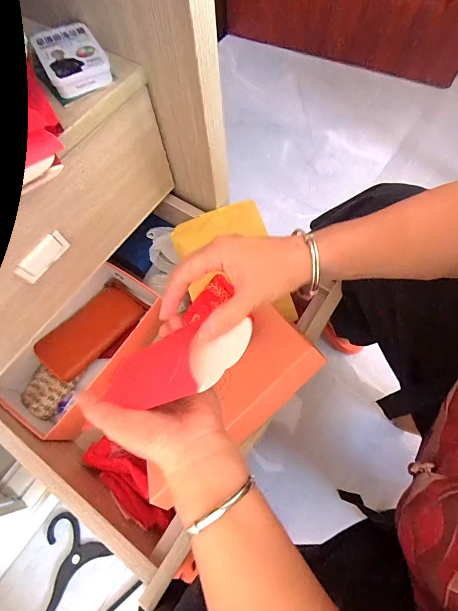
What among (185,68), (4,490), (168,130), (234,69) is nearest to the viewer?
(185,68)

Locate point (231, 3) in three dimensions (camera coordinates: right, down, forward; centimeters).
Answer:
(1.0, -110.2, 114.9)

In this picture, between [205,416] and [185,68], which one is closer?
[205,416]

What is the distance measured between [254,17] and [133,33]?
3.647 feet

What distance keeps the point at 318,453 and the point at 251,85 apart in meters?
1.11

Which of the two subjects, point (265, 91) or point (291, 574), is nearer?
point (291, 574)

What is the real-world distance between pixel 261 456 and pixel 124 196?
0.57 metres

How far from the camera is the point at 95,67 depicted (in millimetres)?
352

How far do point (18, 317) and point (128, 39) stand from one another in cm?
37.6

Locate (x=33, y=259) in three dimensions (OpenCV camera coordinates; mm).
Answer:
(-246, -57, 395)

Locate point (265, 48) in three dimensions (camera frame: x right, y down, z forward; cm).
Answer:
(12.9, -91.9, 112.4)

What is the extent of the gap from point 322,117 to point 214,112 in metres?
0.78

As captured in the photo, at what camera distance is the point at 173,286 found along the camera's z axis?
0.27m

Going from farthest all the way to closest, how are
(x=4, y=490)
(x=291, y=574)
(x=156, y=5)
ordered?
(x=4, y=490), (x=156, y=5), (x=291, y=574)

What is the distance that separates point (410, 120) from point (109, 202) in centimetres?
101.5

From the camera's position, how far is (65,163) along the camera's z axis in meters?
0.37

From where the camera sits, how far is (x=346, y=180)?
903 mm

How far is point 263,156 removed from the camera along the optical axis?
0.94 metres

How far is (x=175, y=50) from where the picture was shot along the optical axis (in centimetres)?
34.6

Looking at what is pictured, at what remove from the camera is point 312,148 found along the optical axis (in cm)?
97.0

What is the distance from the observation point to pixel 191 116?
415 mm

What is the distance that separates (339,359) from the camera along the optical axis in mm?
733

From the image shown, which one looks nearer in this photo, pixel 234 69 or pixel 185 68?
pixel 185 68
